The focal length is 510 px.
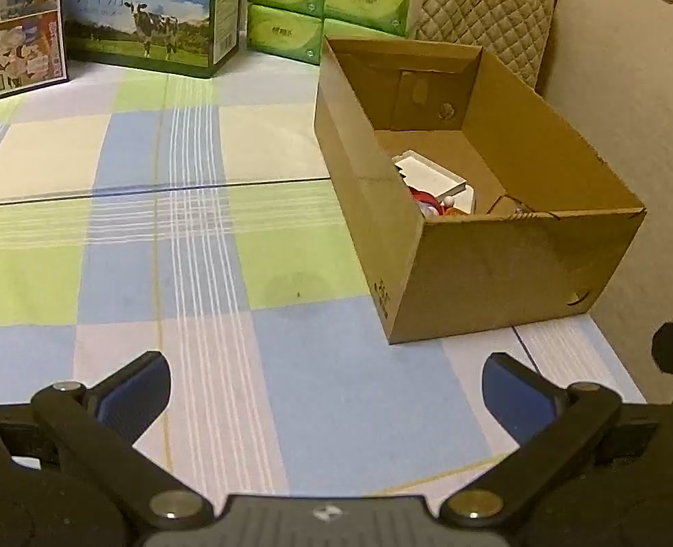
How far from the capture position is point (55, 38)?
592 millimetres

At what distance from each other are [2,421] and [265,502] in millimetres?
56

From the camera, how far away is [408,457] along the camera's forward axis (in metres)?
0.343

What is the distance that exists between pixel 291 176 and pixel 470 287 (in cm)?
26.3

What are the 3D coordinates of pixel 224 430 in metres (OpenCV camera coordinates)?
(-0.077, 0.110, 0.340)

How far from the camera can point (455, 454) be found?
0.347 meters

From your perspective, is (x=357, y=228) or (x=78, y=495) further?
(x=357, y=228)

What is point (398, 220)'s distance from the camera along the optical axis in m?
0.359

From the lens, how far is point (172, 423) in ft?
1.106

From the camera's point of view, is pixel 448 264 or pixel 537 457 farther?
pixel 448 264

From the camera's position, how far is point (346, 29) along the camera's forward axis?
2.313ft

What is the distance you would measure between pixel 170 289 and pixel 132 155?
0.215 metres

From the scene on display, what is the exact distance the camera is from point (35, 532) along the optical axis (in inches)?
1.98

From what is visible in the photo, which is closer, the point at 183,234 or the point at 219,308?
the point at 219,308

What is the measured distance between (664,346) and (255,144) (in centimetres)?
50.7

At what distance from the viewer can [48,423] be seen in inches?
3.05

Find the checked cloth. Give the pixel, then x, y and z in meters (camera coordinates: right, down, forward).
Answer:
(66,224), at (-0.268, -0.045, 0.457)

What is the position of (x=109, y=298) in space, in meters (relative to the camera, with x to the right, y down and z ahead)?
(-0.193, 0.023, 0.405)
